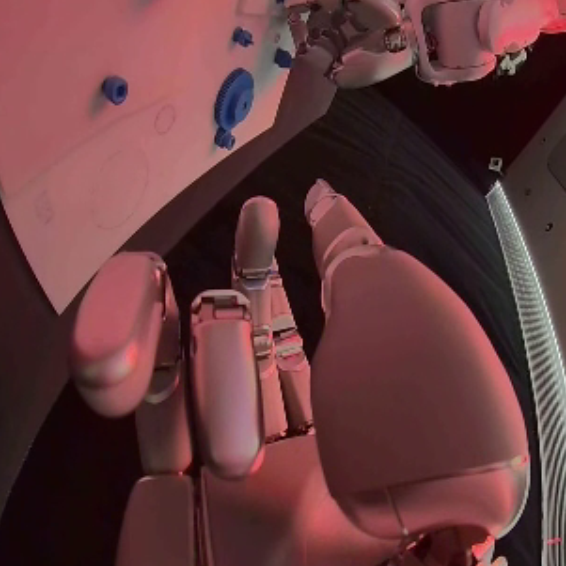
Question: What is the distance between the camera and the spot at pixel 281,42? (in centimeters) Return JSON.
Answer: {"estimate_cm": 28.1}

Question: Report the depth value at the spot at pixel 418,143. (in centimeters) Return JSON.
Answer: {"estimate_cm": 200.7}

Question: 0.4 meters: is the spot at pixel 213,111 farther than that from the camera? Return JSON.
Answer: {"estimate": false}

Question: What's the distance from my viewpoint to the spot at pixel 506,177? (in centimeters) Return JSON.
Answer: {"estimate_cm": 204.2}

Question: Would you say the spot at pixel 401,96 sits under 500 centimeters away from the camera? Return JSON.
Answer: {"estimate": true}

